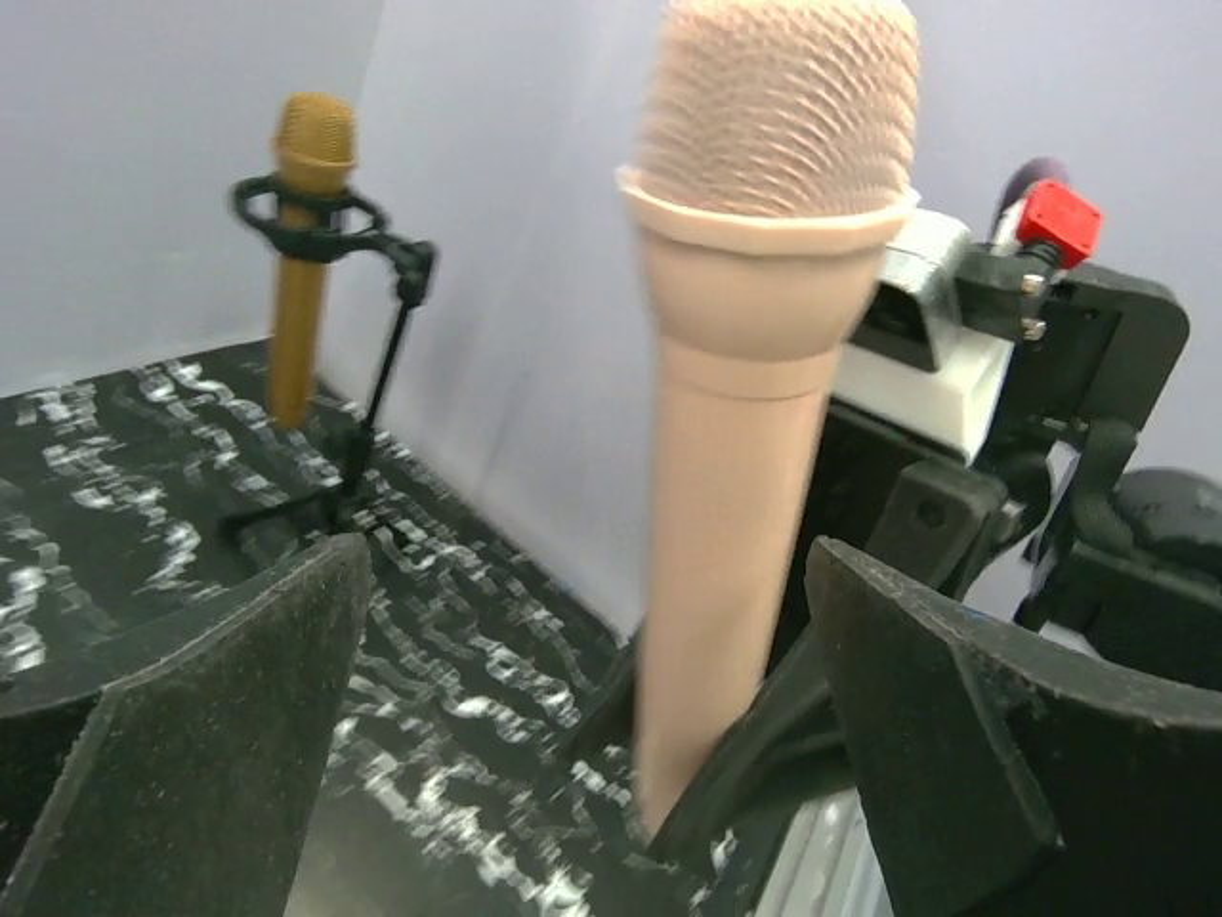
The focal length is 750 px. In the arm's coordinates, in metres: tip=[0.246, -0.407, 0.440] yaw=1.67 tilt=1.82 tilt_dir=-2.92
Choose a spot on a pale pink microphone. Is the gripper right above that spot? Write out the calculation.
Pale pink microphone: pixel (766, 190)
Where the gripper would land: (587, 555)
Gap right in the image ≈ -0.003 m
Gap up in the image ≈ 0.006 m
Image right, in the arm's axes = (cos(yaw), sin(yaw)) = (cos(1.67), sin(1.67)) = (-0.099, 0.995)
Image up, in the arm's axes = (-sin(yaw), cos(yaw)) = (-0.995, -0.099)
Move = gap right × image right + gap up × image up = -0.003 × (-0.099, 0.995) + 0.006 × (-0.995, -0.099) = (-0.006, -0.004) m
Goal = tip + move = (0.246, -0.407) + (-0.006, -0.004) = (0.240, -0.411) m
Distance to move = √((-0.006)² + (-0.004)²) = 0.007 m
Lined up (within 0.02 m)? 0.007 < 0.02, so yes
